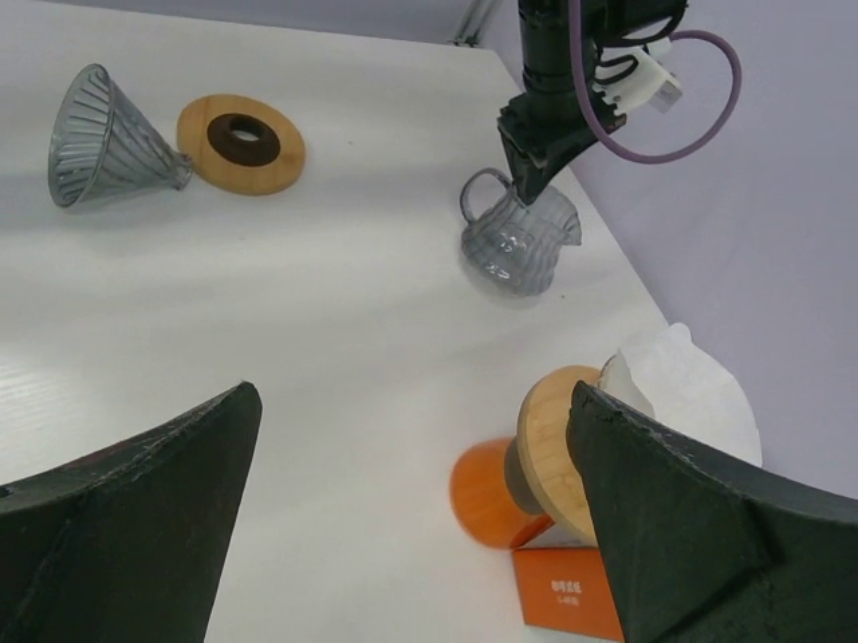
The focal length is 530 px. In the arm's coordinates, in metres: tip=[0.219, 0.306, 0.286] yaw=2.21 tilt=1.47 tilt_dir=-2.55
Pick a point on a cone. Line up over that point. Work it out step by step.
Cone: at (109, 150)
Going straight down, the gripper lands at: (250, 554)
Offset right in the image ≈ -0.162 m
Offset up in the image ≈ 0.256 m
Image right, in the arm's axes = (cos(yaw), sin(yaw)) = (cos(2.21), sin(2.21)) = (-0.597, 0.803)
Image up, in the arm's axes = (-sin(yaw), cos(yaw)) = (-0.803, -0.597)
Move = offset right * image right + offset up * image up = -0.162 * (-0.597, 0.803) + 0.256 * (-0.803, -0.597) = (-0.109, -0.283) m
Target = tip + move = (0.219, 0.306) + (-0.109, -0.283) = (0.110, 0.023) m
Distance to move = sqrt((-0.109)^2 + (-0.283)^2) = 0.303 m
Already lined up (within 0.02 m)? 0.303 >= 0.02, so no
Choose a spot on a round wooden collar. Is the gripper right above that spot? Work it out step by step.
Round wooden collar: at (246, 148)
Going straight down, the gripper lands at: (250, 554)
Offset right in the image ≈ -0.075 m
Offset up in the image ≈ 0.352 m
Image right, in the arm's axes = (cos(yaw), sin(yaw)) = (cos(2.21), sin(2.21)) = (-0.597, 0.803)
Image up, in the arm's axes = (-sin(yaw), cos(yaw)) = (-0.803, -0.597)
Move = offset right * image right + offset up * image up = -0.075 * (-0.597, 0.803) + 0.352 * (-0.803, -0.597) = (-0.238, -0.270) m
Target = tip + move = (0.219, 0.306) + (-0.238, -0.270) = (-0.019, 0.036) m
Distance to move = sqrt((-0.238)^2 + (-0.270)^2) = 0.360 m
Lined up (within 0.02 m)? 0.360 >= 0.02, so no
